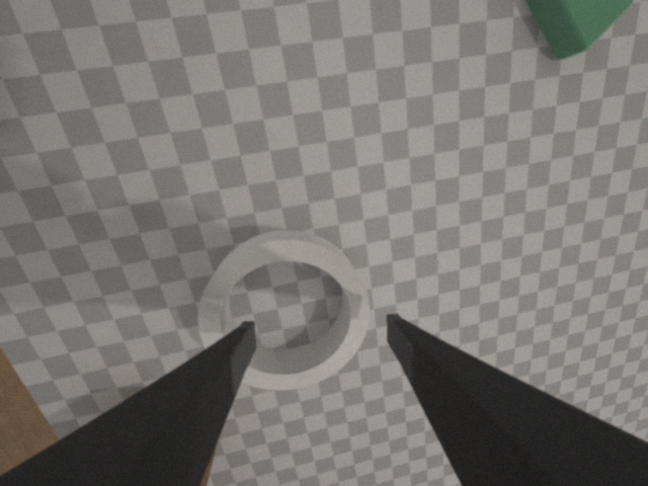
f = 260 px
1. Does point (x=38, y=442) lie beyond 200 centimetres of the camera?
No.
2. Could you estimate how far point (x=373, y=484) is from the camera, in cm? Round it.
Point (x=373, y=484) sits about 24 centimetres away.
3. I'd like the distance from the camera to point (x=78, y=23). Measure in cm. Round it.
Looks like 12 centimetres.
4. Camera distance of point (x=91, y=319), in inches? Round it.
Point (x=91, y=319) sits about 6 inches away.
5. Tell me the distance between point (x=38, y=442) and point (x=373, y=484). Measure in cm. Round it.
My estimate is 144 centimetres.
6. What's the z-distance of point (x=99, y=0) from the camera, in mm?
It's about 119 millimetres away.
